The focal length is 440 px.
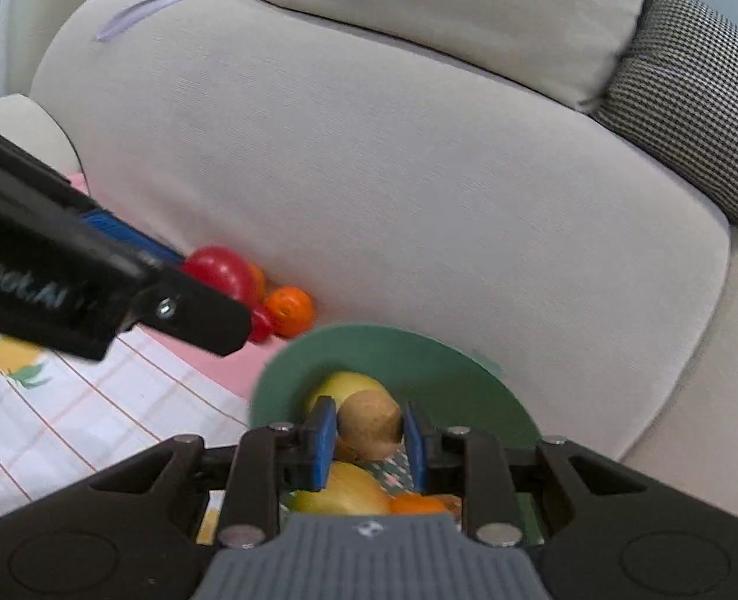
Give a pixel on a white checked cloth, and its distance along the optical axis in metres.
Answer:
(27,421), 0.216 metres

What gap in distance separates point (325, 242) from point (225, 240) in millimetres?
105

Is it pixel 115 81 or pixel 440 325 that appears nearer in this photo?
pixel 440 325

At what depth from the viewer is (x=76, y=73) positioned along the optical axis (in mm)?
429

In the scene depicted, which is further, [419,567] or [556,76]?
[556,76]

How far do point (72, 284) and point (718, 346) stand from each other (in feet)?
1.460

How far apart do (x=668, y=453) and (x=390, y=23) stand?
493 mm

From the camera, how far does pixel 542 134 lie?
1.082 feet

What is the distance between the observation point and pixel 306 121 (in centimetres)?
36.4

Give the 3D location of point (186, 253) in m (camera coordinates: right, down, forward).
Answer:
(-0.189, -0.049, 0.429)

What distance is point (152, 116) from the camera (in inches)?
15.85

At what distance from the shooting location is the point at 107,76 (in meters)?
0.414

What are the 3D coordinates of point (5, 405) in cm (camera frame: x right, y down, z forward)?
(-24.7, 7.0, 21.5)

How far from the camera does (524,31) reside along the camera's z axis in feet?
1.076

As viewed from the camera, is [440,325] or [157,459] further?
[440,325]

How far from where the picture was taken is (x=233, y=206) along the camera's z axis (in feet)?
1.296

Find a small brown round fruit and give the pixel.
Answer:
(370, 423)

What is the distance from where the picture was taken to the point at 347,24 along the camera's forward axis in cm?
37.4

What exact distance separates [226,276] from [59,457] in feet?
0.670
